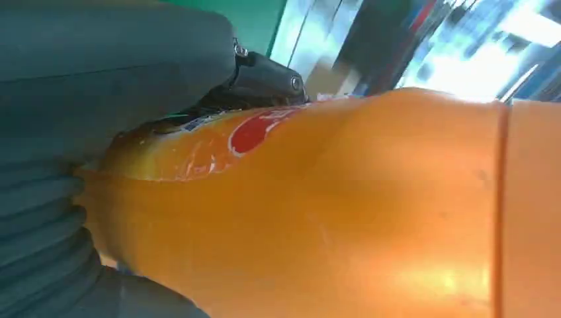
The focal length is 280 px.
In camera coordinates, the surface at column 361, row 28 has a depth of 1.71 meters.
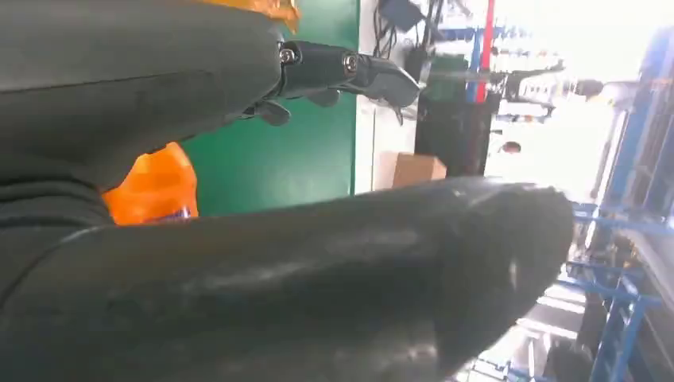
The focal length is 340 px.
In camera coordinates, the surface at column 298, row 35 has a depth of 0.54 meters.
